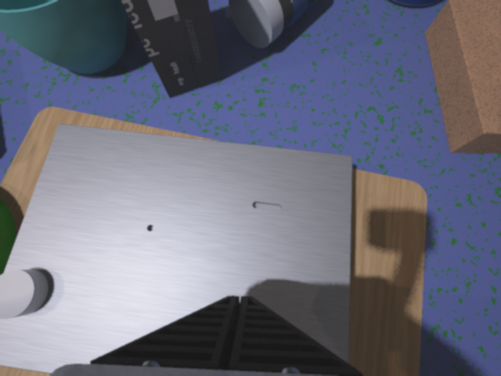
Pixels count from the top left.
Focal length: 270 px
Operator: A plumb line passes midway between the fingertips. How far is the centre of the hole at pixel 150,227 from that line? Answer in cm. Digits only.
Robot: 7.4
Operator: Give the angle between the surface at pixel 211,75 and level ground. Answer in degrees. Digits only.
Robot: 90
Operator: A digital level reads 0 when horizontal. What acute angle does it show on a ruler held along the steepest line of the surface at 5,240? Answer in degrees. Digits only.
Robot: 90
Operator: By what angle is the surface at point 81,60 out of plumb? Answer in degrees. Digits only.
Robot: 18
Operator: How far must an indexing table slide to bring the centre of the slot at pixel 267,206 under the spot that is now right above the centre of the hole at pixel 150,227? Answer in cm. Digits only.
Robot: 7.7
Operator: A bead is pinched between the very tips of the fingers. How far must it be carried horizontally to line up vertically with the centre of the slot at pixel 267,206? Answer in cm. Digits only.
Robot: 5.9
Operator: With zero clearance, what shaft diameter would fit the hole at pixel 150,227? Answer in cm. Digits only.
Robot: 0.4
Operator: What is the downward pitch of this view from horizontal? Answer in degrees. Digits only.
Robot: 73
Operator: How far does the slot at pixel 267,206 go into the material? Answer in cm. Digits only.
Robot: 0.5
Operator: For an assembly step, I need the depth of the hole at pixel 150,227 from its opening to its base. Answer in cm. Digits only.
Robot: 0.5
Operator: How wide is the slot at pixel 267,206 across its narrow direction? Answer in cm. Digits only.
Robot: 0.5
